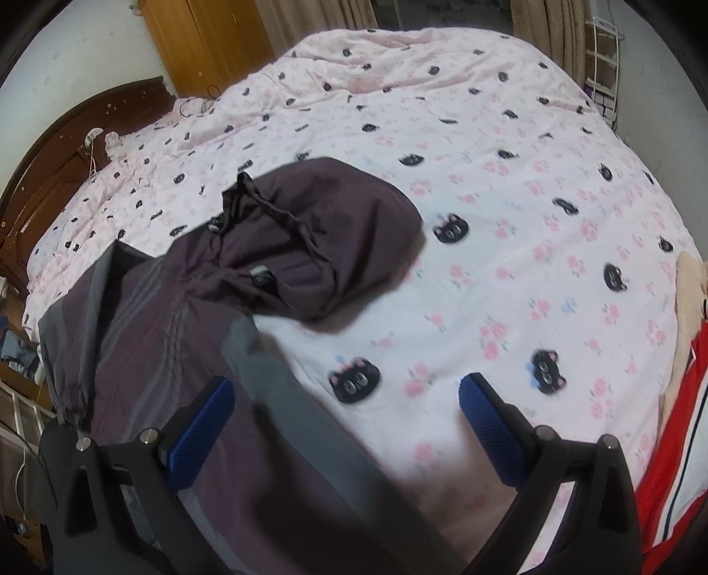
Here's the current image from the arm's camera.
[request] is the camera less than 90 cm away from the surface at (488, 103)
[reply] Yep.
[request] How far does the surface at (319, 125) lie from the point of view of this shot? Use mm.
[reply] ~460 mm.
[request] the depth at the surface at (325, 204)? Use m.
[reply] ~0.209 m.
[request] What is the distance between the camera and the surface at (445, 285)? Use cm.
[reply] ~20.2 cm.
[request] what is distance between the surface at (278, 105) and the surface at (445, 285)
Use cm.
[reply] ~75.9 cm.
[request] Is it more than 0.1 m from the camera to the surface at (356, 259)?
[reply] Yep.
